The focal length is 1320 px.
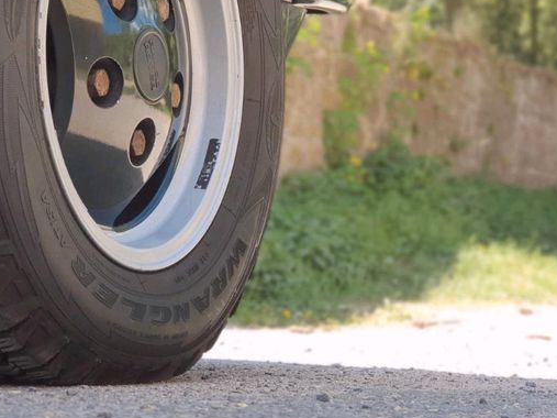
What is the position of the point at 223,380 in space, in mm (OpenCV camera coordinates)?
(-124, 386, 2997)

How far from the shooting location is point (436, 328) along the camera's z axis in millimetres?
7214

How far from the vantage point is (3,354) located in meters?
2.41

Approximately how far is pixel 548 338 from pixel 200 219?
161 inches

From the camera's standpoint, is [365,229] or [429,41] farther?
[429,41]

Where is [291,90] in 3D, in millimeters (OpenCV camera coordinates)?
(101, -900, 10064)

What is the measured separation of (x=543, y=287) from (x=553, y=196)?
5804 mm

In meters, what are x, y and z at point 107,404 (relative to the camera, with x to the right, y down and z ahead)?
(-0.29, 0.33, 2.24)

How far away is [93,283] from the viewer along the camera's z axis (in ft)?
8.12

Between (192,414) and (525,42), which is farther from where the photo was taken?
(525,42)

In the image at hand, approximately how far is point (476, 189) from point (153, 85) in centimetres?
1022

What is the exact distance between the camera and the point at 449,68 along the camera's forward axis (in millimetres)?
13040

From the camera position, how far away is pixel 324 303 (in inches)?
321

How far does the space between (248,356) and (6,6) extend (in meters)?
3.37

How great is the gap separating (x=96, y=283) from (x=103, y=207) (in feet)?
0.99

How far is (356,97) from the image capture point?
36.3 ft

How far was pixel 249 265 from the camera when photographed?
3049mm

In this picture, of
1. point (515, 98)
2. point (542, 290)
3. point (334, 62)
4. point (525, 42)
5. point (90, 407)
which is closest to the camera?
point (90, 407)

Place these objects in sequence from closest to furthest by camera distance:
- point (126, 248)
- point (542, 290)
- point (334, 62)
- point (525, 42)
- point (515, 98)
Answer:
point (126, 248) < point (542, 290) < point (334, 62) < point (515, 98) < point (525, 42)

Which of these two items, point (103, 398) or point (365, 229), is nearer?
point (103, 398)

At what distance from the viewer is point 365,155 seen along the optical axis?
11382 millimetres

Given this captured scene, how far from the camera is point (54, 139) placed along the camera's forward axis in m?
2.39

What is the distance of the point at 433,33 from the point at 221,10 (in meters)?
9.82
